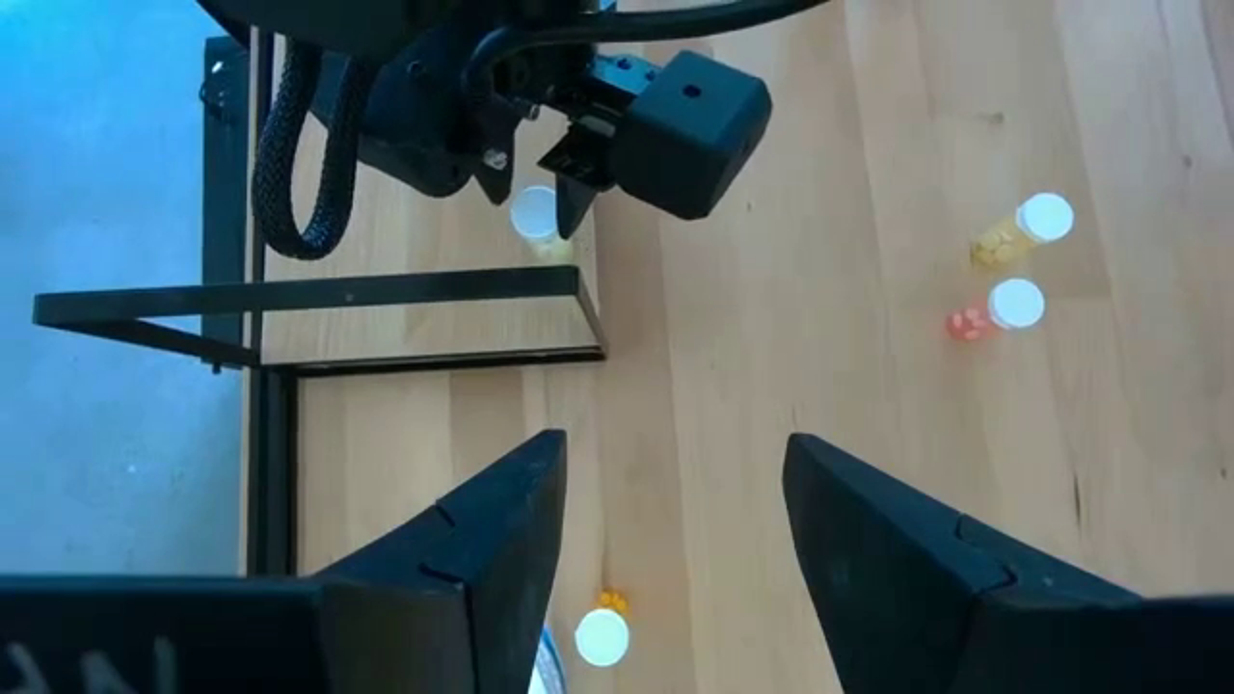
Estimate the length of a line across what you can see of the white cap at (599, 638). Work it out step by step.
Actual size: about 2.8 cm
Endpoints: (575, 638), (629, 638)
Size in the image = 629 - 575 = 54 px
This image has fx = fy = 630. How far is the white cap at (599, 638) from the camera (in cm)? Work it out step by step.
Depth = focal length * actual size / size in the image = 630 * 2.8 / 54 = 32.7 cm
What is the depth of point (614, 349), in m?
0.41
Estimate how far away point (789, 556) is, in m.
0.38
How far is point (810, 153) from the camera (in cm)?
42.4
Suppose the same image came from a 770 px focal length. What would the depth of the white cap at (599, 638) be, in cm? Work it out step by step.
Depth = focal length * actual size / size in the image = 770 * 2.8 / 54 = 39.9 cm
